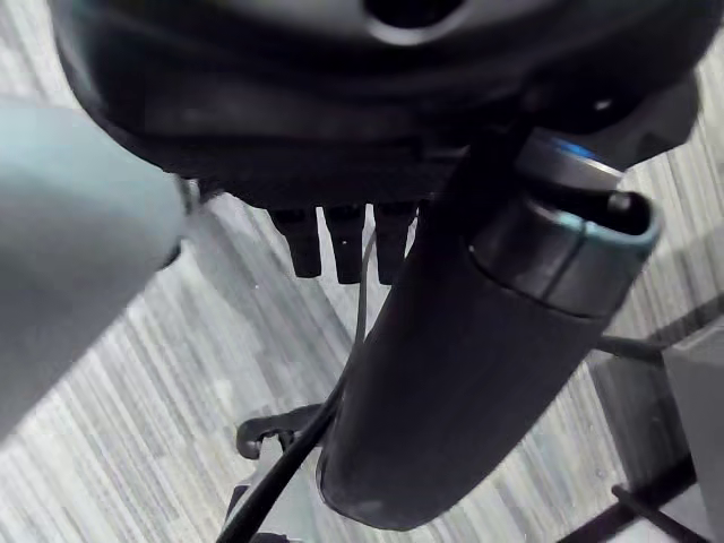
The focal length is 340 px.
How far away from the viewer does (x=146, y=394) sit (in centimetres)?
58.7

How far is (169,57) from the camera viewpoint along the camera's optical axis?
4.2 centimetres

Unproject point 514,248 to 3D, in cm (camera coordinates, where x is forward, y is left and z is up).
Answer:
(4.7, -1.9, 0.5)

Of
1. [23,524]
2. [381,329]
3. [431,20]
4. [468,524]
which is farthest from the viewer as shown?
[468,524]

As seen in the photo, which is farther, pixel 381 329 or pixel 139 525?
pixel 139 525

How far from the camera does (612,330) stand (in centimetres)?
79.3

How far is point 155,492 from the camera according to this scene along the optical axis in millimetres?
600

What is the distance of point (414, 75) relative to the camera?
0.147ft

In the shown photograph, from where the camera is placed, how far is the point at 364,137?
5.6 cm

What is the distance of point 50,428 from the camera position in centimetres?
55.9

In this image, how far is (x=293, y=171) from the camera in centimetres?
6.8

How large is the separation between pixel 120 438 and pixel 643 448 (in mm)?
1135

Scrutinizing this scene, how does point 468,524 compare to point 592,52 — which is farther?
point 468,524

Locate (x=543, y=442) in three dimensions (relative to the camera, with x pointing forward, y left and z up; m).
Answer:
(0.770, -0.375, -0.357)

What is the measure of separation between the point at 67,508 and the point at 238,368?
368mm

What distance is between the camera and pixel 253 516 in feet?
0.25

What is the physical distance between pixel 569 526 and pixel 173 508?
85.8cm

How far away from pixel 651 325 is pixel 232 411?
3.127 feet

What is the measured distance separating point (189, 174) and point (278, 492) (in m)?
0.07

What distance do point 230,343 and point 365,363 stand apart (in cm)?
60.8

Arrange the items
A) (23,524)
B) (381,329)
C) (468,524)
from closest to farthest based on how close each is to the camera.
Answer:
(381,329)
(23,524)
(468,524)

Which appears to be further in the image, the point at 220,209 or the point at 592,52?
the point at 220,209

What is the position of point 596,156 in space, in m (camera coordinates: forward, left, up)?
(0.048, -0.031, 0.018)
